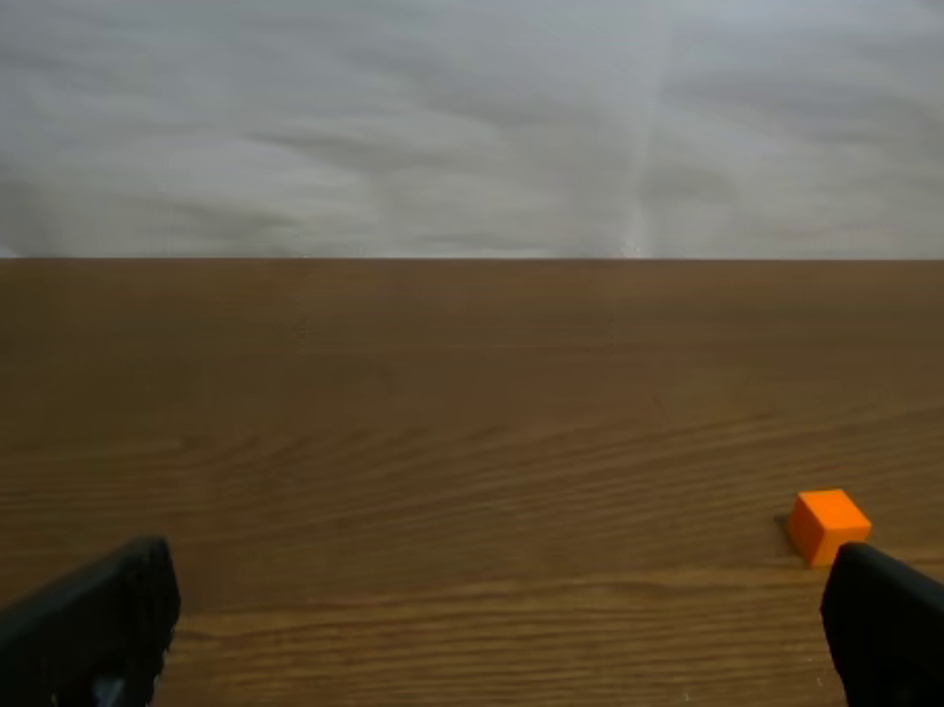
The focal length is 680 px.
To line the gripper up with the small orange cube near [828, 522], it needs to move fifteen centimetres right.
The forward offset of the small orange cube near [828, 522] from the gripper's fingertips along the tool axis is nineteen centimetres.
